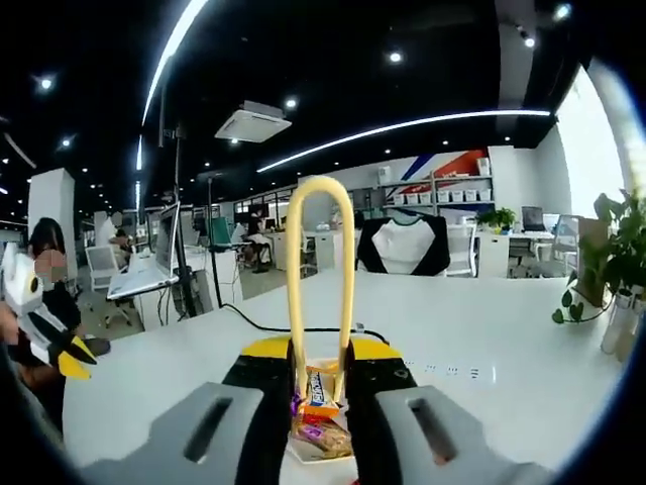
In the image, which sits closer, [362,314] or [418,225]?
[362,314]

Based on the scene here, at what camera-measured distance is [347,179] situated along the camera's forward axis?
17.961 feet

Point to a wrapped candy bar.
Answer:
[320, 393]

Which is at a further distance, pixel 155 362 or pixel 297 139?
pixel 297 139

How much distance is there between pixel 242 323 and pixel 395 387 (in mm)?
555

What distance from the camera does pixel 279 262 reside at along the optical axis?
424.0 centimetres

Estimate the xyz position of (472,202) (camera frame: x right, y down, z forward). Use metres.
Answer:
(3.154, -0.796, 3.512)

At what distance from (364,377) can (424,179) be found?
5108 mm

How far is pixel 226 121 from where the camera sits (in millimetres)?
2498

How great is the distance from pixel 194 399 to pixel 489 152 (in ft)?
17.105

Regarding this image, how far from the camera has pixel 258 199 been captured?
5.471m

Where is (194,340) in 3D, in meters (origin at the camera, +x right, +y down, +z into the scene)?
(-0.312, 0.245, 0.419)

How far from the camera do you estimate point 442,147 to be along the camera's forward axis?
3910mm

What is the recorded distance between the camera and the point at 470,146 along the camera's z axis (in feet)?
11.504

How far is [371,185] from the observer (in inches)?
202.88

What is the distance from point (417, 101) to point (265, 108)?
2.361 meters

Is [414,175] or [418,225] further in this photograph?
[414,175]

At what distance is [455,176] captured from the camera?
3.793 metres
